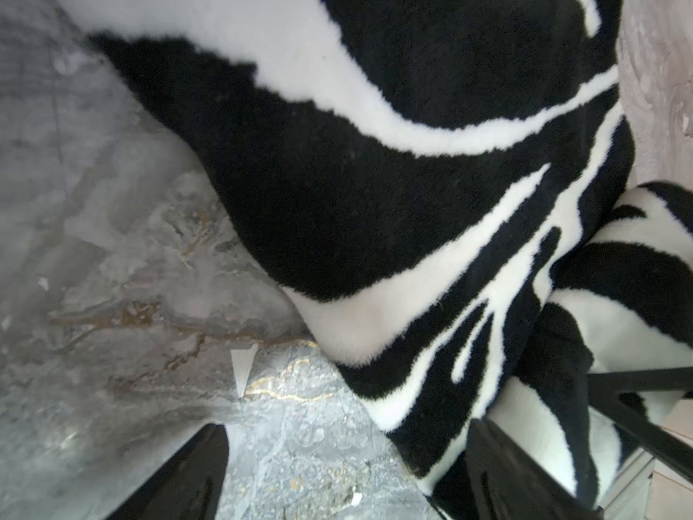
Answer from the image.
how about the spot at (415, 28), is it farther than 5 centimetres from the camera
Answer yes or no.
yes
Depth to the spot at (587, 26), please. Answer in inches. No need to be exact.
6 inches
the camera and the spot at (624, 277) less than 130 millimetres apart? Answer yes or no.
no
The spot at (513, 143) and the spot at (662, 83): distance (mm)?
268 millimetres
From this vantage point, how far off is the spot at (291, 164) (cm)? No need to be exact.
9 centimetres
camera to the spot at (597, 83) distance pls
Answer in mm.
172 millimetres
